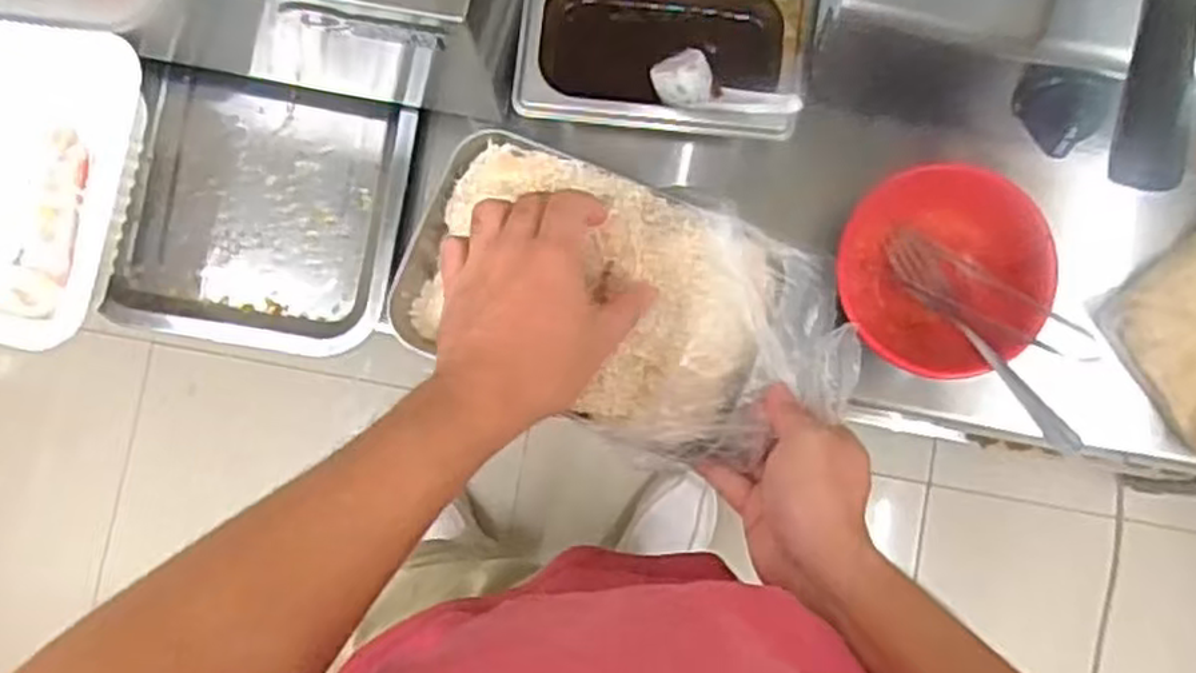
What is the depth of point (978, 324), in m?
0.561
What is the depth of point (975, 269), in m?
0.555
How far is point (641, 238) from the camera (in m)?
0.549
